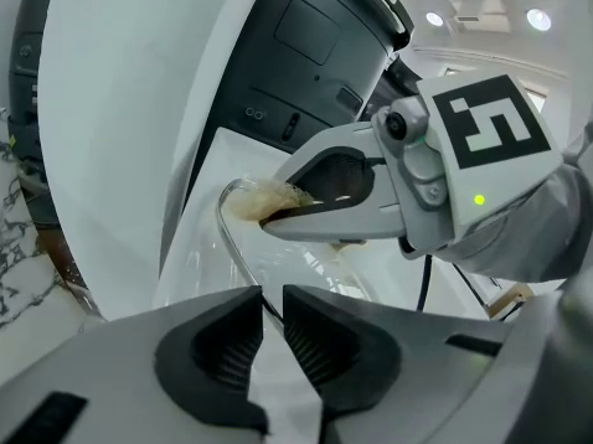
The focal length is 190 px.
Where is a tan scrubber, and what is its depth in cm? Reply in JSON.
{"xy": [266, 197], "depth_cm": 12.8}
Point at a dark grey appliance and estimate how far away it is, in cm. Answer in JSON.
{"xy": [324, 26], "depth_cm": 37.1}
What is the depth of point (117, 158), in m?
0.194
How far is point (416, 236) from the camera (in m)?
0.094
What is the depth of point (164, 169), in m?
0.212
